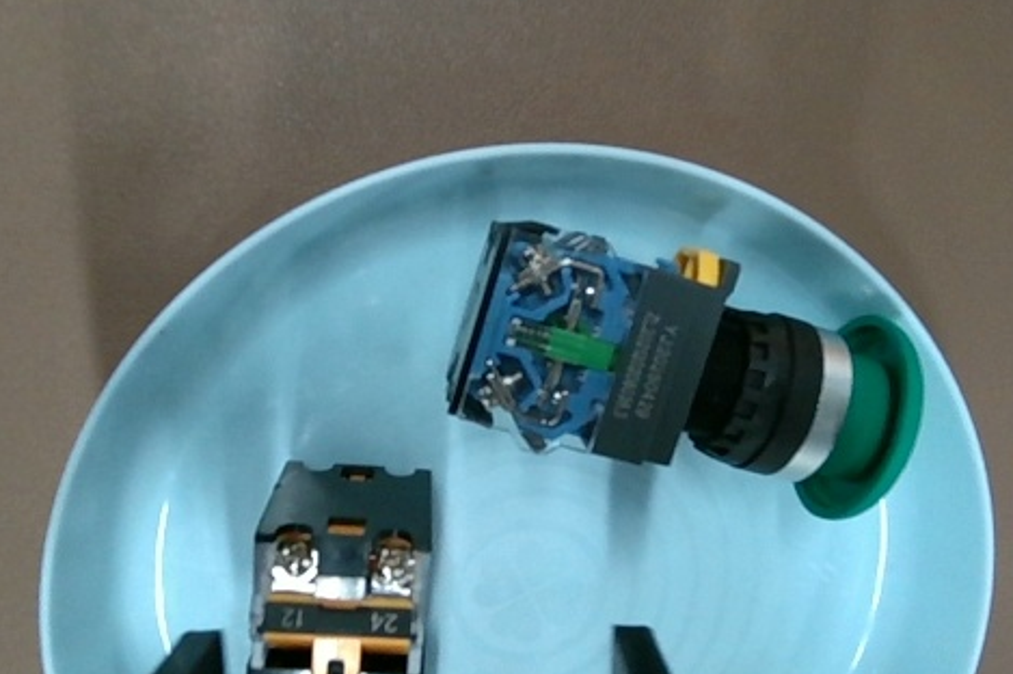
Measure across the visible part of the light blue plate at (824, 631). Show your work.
True size ≈ 17.4 cm
Opposite edges: (57, 499), (988, 499)
Size in the image = 988 - 57 = 931 px
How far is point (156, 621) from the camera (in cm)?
17.2
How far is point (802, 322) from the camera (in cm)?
14.9
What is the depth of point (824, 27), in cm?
16.0
